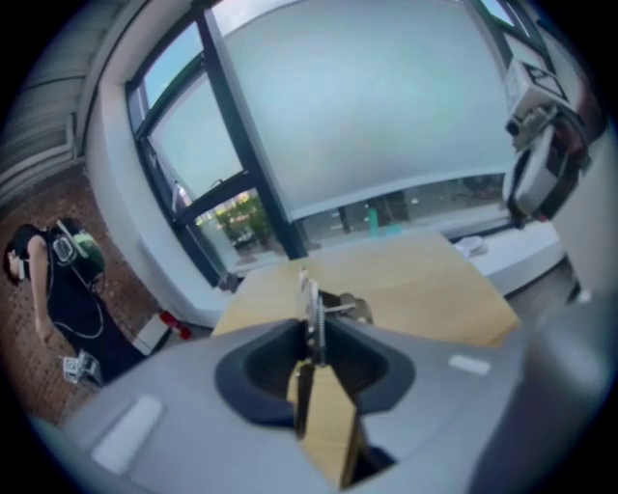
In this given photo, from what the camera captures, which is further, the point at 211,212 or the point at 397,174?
the point at 211,212

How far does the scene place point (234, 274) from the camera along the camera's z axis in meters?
1.111

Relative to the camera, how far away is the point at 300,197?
2.584 ft

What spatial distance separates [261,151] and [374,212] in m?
0.696

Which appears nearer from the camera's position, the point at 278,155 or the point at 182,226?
the point at 278,155

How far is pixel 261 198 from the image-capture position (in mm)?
703

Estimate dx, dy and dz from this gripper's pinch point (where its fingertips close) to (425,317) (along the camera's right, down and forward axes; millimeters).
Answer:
(173, 60, 72)

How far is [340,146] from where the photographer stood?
0.618 meters

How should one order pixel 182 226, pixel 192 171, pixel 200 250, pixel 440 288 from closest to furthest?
pixel 440 288, pixel 192 171, pixel 182 226, pixel 200 250

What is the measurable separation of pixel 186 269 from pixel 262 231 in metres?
0.752

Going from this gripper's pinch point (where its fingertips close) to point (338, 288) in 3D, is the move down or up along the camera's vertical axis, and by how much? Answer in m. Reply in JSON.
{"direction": "down", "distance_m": 0.040}

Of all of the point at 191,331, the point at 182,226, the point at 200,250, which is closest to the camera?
the point at 182,226

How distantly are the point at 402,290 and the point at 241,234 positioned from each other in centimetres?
120.5

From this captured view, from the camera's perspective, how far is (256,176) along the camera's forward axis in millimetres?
651

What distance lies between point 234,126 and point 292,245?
0.694m

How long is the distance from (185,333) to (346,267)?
2.054m

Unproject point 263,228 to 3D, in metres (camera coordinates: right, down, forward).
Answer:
(-0.360, -0.137, 1.070)

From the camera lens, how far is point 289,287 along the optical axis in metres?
0.368

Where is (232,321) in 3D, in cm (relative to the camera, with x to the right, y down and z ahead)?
(-19.8, 19.2, 31.9)

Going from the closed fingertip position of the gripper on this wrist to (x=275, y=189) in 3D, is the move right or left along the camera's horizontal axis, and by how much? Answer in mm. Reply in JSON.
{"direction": "left", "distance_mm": 194}

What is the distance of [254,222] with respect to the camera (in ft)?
3.471

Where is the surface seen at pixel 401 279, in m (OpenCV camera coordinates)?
(0.183, 0.067, 0.264)

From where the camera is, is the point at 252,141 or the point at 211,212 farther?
the point at 211,212

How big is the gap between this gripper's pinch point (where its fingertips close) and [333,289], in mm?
208

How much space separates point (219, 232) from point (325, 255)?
117.3 centimetres

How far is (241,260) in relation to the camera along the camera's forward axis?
1.307m

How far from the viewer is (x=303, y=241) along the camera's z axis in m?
0.962
